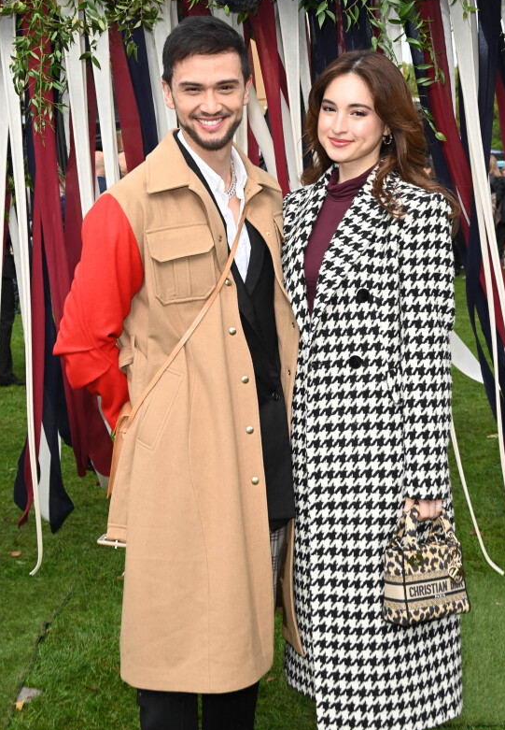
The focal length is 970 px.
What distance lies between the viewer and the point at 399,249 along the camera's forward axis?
7.41 ft

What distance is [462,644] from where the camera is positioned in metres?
3.58

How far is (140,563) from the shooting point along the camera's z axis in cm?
223

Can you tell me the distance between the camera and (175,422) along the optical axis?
7.27ft

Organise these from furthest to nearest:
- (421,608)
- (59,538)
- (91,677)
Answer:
(59,538)
(91,677)
(421,608)

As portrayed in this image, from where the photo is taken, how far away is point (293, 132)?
3.61 metres

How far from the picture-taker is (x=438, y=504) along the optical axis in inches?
89.4

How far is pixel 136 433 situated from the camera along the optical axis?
7.40ft

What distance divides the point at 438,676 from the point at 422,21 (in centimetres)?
216

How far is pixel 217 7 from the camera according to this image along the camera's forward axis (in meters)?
3.33

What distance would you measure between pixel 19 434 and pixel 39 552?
2.86 meters

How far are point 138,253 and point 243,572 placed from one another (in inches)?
30.5

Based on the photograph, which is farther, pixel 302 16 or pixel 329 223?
pixel 302 16

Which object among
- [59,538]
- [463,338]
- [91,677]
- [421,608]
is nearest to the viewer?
[421,608]

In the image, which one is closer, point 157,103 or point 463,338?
point 157,103

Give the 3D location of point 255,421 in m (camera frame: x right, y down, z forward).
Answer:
(0.01, 0.13, 2.28)

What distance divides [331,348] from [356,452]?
0.26m

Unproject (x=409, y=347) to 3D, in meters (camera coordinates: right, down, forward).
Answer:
(0.36, -0.04, 2.24)

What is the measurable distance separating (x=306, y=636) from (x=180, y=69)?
4.65ft

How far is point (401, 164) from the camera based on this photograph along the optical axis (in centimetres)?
241

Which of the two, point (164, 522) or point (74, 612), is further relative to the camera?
point (74, 612)

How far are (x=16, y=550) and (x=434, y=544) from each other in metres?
2.88

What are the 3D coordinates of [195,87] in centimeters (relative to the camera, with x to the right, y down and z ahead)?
(-14, -67, 233)
